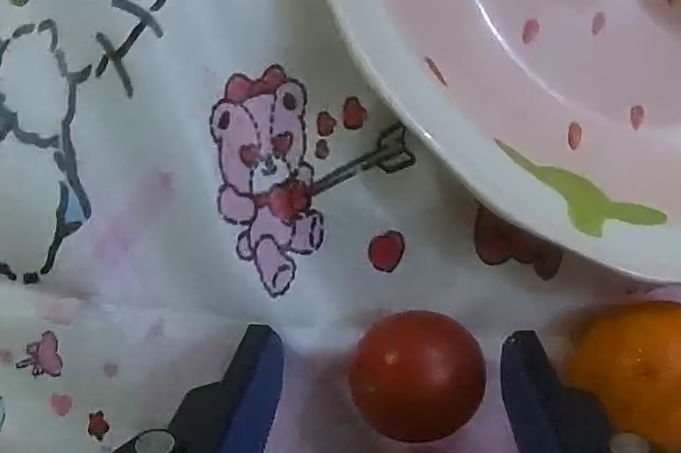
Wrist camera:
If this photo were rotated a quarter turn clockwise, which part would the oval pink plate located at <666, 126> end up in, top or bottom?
bottom

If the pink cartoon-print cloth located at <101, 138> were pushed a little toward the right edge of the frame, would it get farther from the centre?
no

